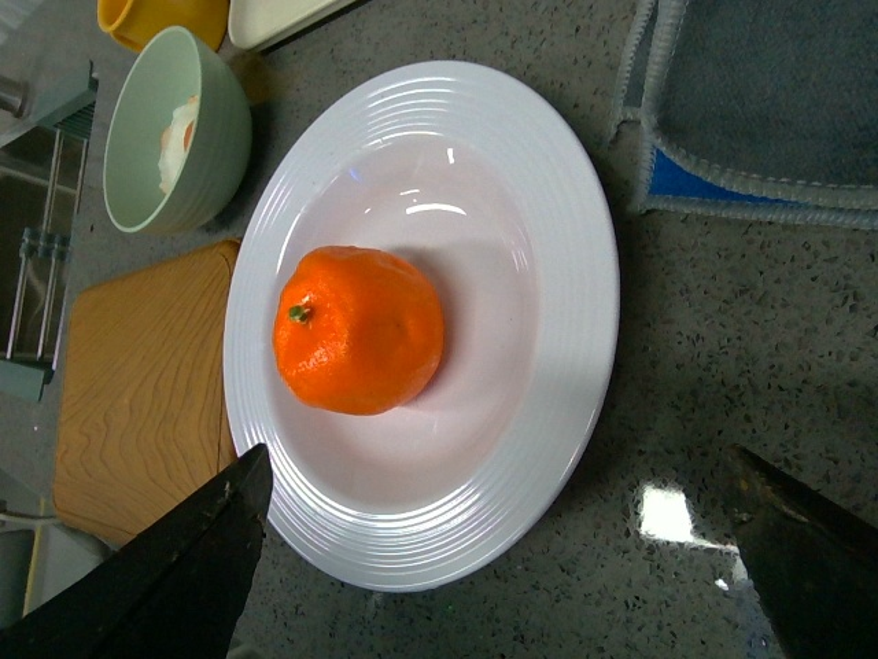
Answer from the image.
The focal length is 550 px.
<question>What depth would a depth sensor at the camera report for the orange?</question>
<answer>20.1 cm or so.</answer>
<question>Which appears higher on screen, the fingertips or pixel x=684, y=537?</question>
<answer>In the shot, the fingertips appear higher than pixel x=684, y=537.</answer>
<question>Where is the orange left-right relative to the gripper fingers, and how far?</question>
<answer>Best guess: 3.8 cm to the left.</answer>
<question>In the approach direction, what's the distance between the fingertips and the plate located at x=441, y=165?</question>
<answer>Roughly 16.6 cm ahead of the tips.</answer>
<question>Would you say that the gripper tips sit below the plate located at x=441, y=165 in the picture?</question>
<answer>Yes.</answer>
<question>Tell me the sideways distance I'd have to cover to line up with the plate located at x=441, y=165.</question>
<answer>0.8 cm to the left, more or less.</answer>
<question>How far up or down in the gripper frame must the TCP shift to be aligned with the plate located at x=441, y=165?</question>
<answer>A correction of 1.5 cm up.</answer>
